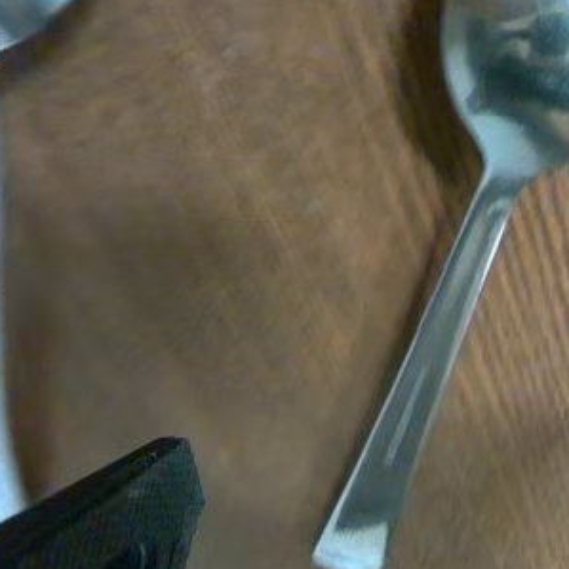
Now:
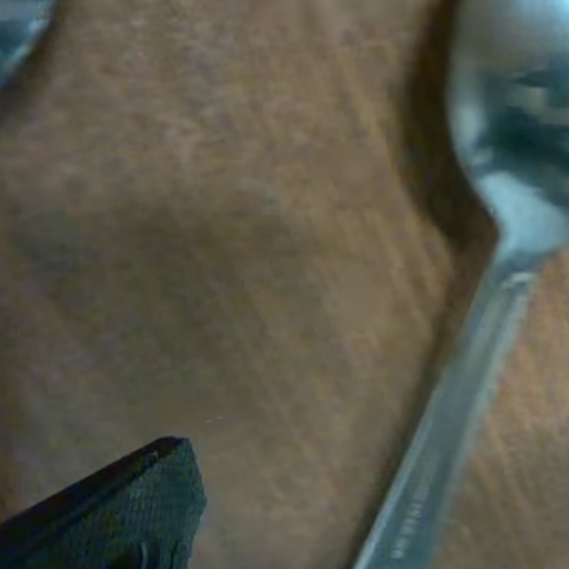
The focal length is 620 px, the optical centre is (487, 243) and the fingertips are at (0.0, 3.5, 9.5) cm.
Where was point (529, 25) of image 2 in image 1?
out of view
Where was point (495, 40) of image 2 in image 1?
out of view
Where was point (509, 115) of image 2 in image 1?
[491, 57]
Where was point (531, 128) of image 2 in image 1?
[514, 69]
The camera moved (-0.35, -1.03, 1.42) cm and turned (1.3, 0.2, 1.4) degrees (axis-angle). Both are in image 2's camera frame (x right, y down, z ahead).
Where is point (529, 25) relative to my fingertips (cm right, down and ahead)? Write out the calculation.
In image 1: out of view, so can't triangulate
Estimated depth ≈ 8.6 cm
Right of the camera = (x − centre x) × depth / focal length = (529 − 487) × 8.6 / 620 = 0.6 cm
Down from the camera = (y − centre y) × depth / focal length = (25 − 243) × 8.6 / 620 = -3.0 cm
Offset = (right, down, depth) − fingertips = (0.6, -3.0, 8.6) − (0.0, 3.5, 9.5) = (0.6, -6.5, -0.9) cm
Between the fingers? no
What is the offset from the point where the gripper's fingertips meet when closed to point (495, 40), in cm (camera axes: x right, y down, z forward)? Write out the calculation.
In image 1: out of view, so can't triangulate
Estimated depth ≈ 8.7 cm
Right of the camera = (x − centre x) × depth / focal length = (495 − 487) × 8.7 / 620 = 0.1 cm
Down from the camera = (y − centre y) × depth / focal length = (40 − 243) × 8.7 / 620 = -2.8 cm
Offset = (right, down, depth) − fingertips = (0.1, -2.8, 8.7) − (0.0, 3.5, 9.5) = (0.1, -6.3, -0.8) cm
Between the fingers? no
